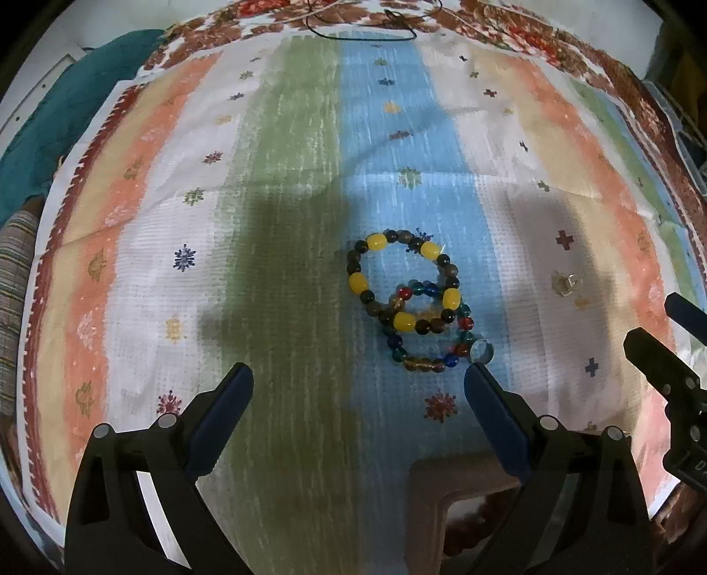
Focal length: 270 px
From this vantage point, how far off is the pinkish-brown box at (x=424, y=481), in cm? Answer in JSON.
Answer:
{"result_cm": 14.1}
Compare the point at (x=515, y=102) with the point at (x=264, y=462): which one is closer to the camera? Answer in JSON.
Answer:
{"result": "point at (x=264, y=462)"}
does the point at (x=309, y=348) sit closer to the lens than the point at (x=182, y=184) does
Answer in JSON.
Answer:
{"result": true}
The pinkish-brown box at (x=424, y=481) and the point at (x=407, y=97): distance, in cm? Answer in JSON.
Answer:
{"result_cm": 36.1}
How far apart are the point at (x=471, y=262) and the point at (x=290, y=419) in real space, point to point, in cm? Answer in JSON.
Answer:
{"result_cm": 16.5}
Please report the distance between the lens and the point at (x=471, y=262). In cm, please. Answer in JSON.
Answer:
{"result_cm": 18.8}
